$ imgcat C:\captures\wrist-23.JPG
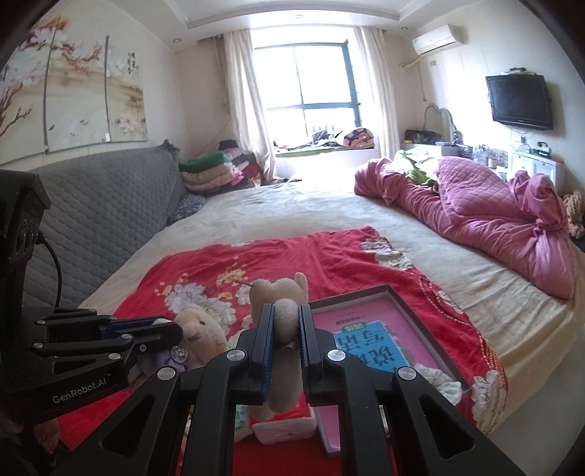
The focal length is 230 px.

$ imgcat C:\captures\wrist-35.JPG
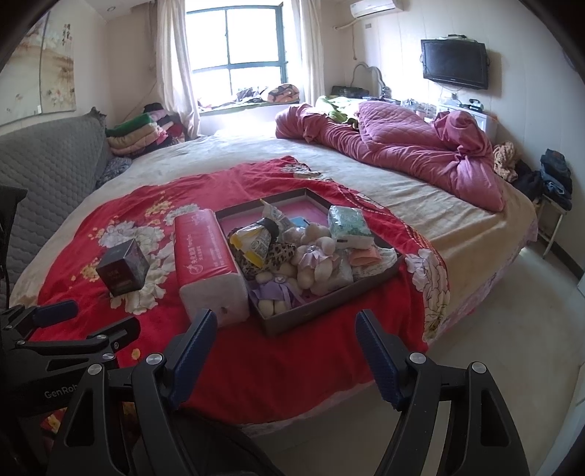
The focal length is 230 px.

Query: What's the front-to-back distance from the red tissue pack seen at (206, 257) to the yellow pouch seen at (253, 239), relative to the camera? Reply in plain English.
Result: Subtracting the depth of the red tissue pack seen at (206, 257) from that of the yellow pouch seen at (253, 239) gives 43 millimetres.
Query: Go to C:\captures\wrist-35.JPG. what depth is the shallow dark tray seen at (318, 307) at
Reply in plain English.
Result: The shallow dark tray seen at (318, 307) lies at roughly 270 millimetres from the camera.
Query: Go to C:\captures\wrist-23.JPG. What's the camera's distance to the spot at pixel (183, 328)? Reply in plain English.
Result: Relative to the camera, the spot at pixel (183, 328) sits at a depth of 153 millimetres.
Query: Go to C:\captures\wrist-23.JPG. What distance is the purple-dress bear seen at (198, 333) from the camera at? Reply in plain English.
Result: The purple-dress bear seen at (198, 333) has a depth from the camera of 154 millimetres.
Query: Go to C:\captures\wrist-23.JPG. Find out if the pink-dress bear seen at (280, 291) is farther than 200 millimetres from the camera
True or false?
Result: False.
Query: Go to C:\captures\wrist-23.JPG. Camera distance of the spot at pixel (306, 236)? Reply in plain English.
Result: Looking through the camera, the spot at pixel (306, 236) is about 867 millimetres away.
